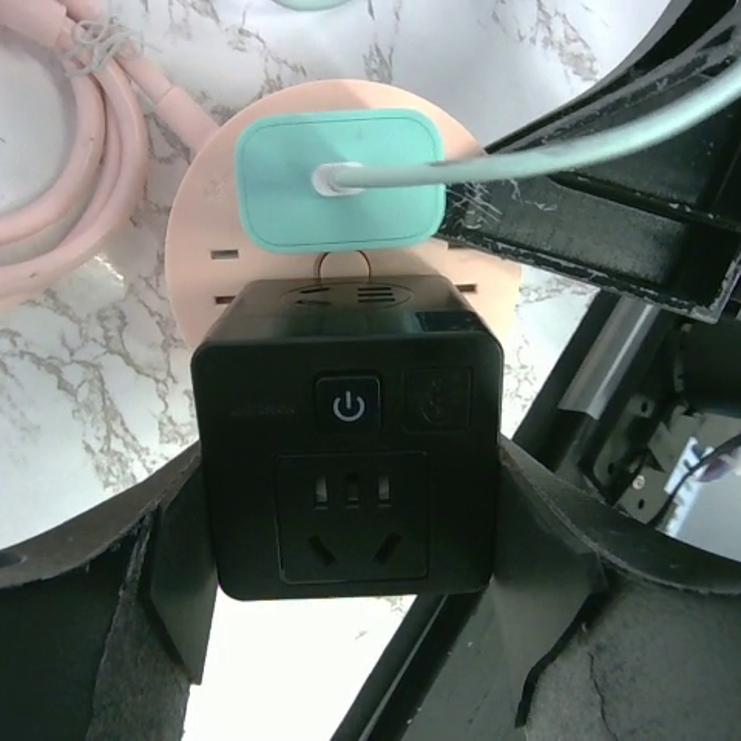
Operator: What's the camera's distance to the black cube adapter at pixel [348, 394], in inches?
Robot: I'd say 4.4 in.
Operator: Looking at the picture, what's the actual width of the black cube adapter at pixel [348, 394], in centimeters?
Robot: The black cube adapter at pixel [348, 394]: about 5.6 cm.
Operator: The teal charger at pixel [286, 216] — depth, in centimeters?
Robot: It's roughly 13.9 cm from the lens.
